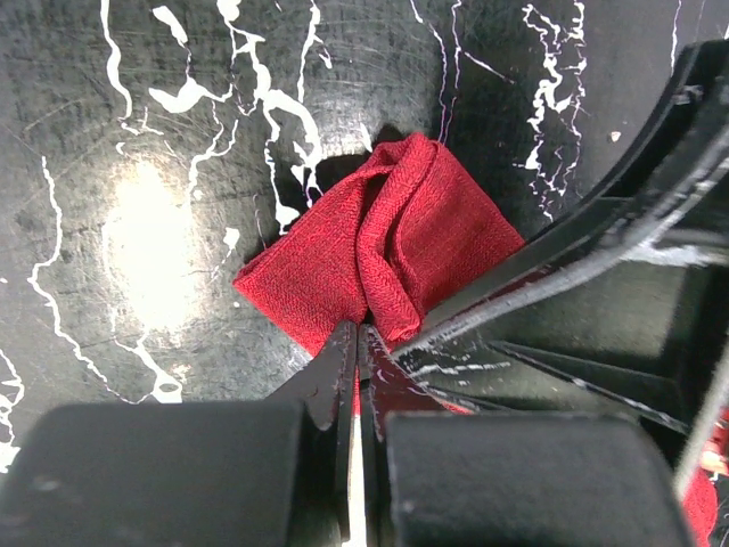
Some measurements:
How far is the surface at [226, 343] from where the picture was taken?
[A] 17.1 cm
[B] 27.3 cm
A

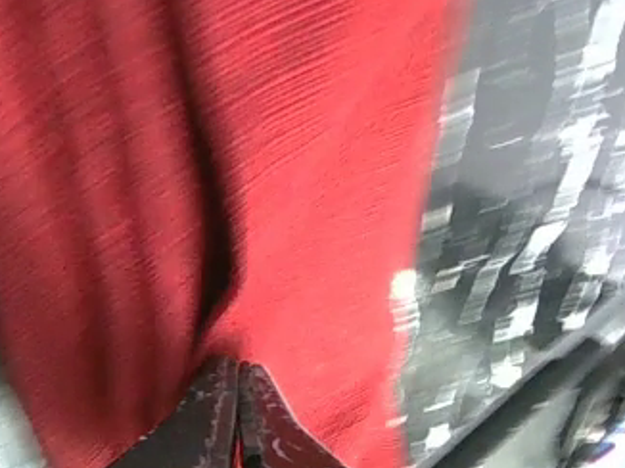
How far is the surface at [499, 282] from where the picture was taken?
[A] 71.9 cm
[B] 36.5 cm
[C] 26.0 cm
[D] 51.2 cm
C

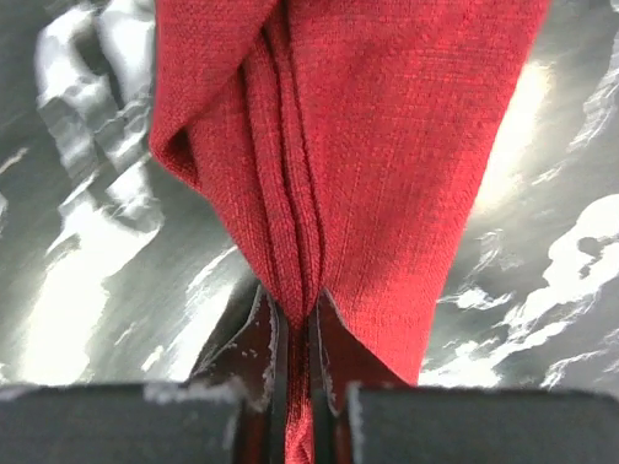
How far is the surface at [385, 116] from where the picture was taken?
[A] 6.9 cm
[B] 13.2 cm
B

